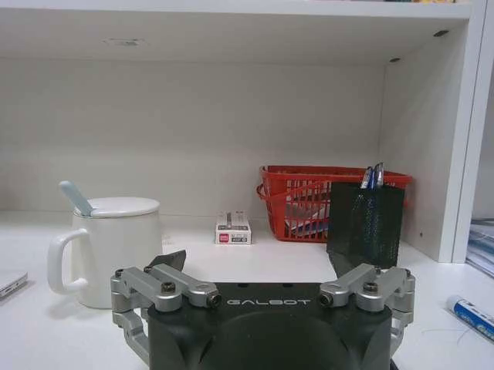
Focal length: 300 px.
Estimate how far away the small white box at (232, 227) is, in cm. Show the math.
Real span ≈ 5.7 cm
Edge pixels: (215, 227), (250, 227)
Apparent span = 250 - 215 = 35 px
Distance = focal length · real span / apparent span = 300 · 5.7 / 35 = 48.9 cm
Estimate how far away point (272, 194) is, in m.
0.496
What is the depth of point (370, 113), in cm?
63.1
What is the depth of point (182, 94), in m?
0.634
